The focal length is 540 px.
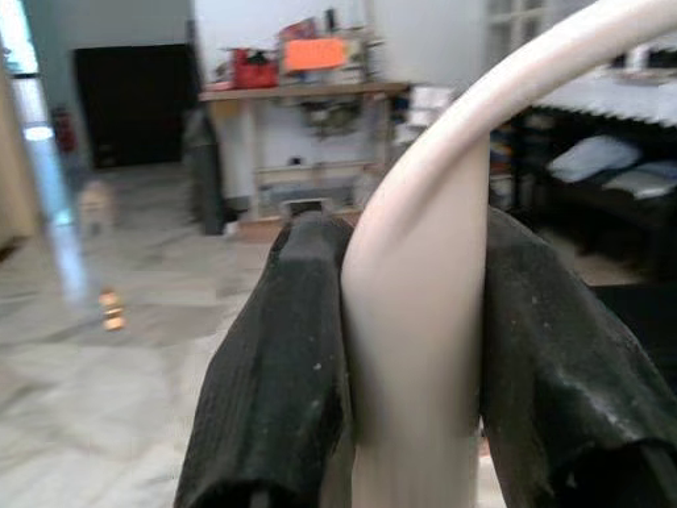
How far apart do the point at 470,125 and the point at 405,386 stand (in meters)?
0.037

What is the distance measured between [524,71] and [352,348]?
0.138ft

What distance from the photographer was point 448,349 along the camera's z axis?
2.85 inches

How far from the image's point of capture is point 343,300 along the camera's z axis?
7.3cm

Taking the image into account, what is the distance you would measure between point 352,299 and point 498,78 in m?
0.033

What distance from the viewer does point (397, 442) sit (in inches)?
3.10

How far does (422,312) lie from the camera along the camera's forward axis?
0.070m

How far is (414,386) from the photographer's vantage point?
0.075 meters

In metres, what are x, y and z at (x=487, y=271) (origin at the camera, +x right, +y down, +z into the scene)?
(0.020, 0.002, 0.071)

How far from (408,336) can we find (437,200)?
0.065 ft

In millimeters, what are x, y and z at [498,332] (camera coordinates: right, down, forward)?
(21, 10, 69)

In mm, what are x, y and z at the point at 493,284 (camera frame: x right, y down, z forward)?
(20, 4, 70)

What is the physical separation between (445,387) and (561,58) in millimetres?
45

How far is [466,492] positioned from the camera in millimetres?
87

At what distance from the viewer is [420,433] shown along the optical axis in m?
0.078

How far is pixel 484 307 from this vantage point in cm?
7.2

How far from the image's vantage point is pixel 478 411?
0.260ft

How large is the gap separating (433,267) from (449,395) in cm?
2.1
